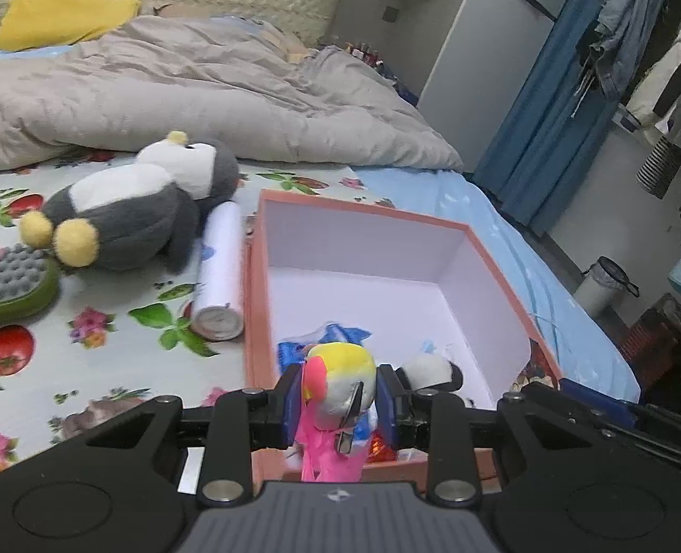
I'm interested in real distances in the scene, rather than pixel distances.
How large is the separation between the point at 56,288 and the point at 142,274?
11.6 centimetres

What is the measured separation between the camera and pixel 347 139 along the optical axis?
80.5 cm

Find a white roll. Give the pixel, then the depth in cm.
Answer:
[221,273], 42.8 cm

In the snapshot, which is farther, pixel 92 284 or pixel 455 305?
pixel 455 305

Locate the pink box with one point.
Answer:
(257, 289)

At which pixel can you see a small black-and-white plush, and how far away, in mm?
(434,373), 406 mm

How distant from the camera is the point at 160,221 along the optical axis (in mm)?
405

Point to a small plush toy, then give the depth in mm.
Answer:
(342, 378), 139 mm

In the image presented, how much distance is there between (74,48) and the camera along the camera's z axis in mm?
864

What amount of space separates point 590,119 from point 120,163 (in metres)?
2.232

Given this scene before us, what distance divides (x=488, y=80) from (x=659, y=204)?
1193 mm

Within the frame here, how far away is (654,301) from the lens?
1.659m

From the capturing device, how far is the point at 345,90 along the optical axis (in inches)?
42.52

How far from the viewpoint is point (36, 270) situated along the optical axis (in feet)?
1.118

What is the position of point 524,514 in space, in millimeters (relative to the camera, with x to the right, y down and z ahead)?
(30, 38, 50)

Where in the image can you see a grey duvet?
(184, 94)

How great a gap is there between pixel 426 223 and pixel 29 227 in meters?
0.519

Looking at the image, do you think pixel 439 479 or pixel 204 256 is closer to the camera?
pixel 439 479

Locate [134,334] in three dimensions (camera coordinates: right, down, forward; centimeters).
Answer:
(-22.9, 6.4, 39.2)

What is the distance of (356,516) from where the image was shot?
53mm

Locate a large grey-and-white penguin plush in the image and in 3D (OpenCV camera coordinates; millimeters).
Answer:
(131, 210), at (-222, -71, 375)

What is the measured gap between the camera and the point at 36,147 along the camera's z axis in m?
0.502

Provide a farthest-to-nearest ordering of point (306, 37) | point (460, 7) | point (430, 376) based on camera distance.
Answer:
1. point (306, 37)
2. point (460, 7)
3. point (430, 376)
